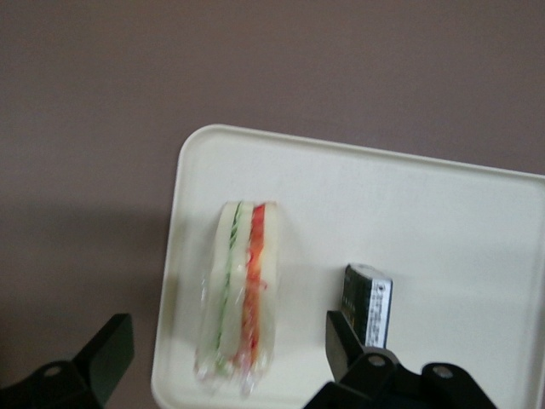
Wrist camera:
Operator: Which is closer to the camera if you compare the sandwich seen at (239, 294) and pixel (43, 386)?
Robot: Going with pixel (43, 386).
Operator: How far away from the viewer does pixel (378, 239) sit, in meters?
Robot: Pixel (378, 239) sits about 0.317 meters away.
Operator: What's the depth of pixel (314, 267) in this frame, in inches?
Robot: 12.4 inches, roughly.
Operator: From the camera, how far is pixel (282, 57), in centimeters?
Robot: 30.7 centimeters.
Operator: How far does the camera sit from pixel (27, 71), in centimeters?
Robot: Roughly 29.1 centimeters from the viewpoint.
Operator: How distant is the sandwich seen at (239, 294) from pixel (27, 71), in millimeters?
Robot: I'd say 273 millimeters.
